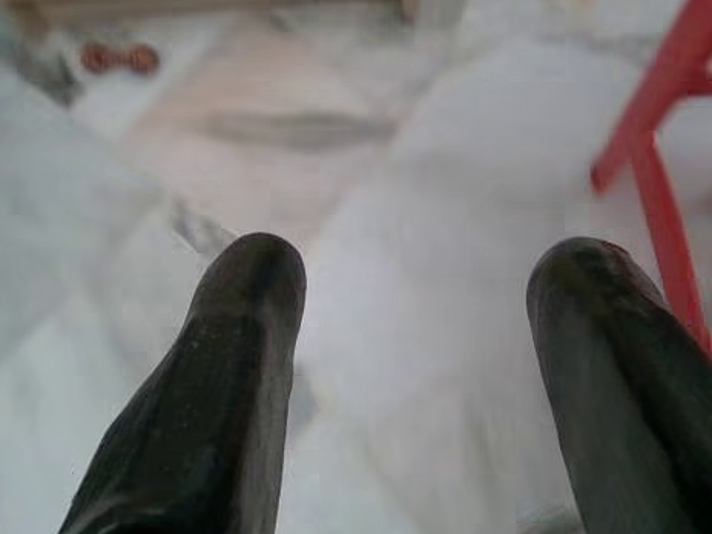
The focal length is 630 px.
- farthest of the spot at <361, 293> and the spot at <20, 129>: The spot at <20, 129>
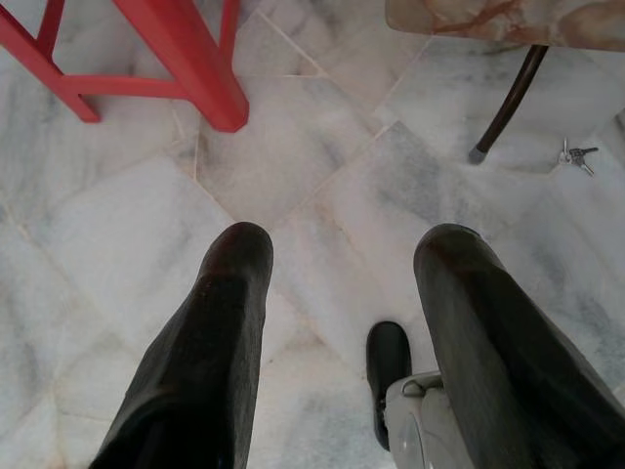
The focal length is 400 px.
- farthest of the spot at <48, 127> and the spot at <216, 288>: The spot at <48, 127>
